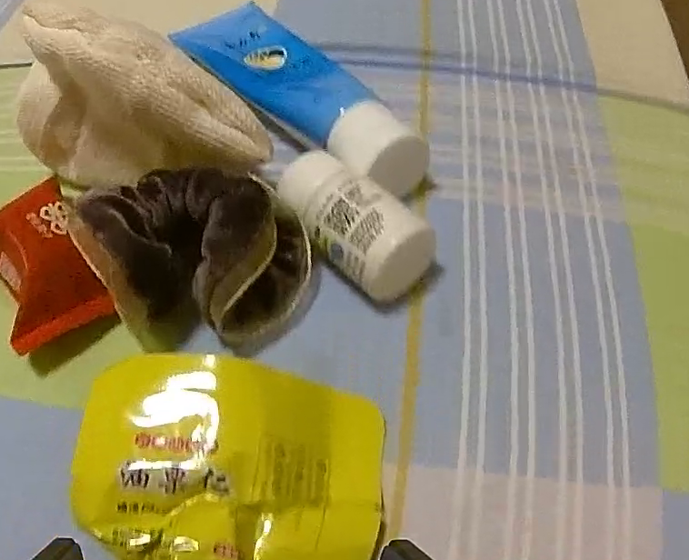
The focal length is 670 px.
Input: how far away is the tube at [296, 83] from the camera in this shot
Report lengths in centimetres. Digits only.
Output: 24.9
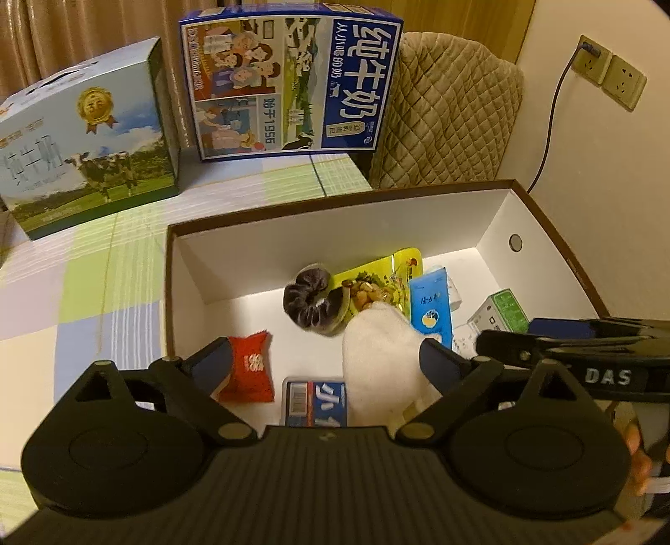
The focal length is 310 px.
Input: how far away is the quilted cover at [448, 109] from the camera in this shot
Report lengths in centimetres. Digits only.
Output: 50.7
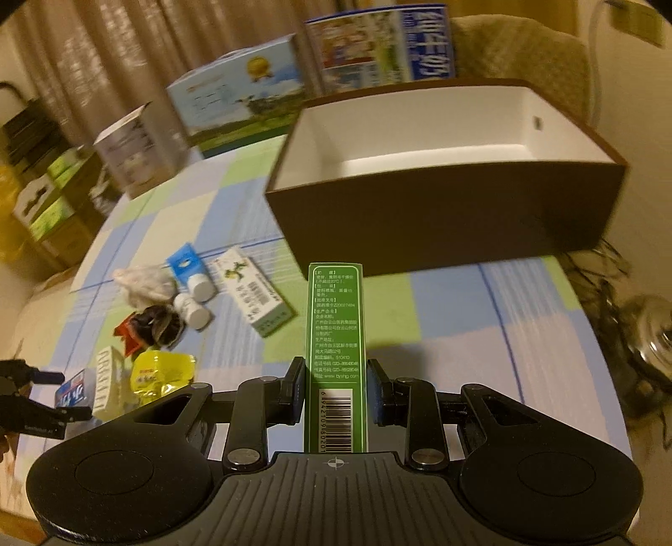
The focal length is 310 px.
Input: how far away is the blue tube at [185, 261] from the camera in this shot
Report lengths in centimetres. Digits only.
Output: 41.0
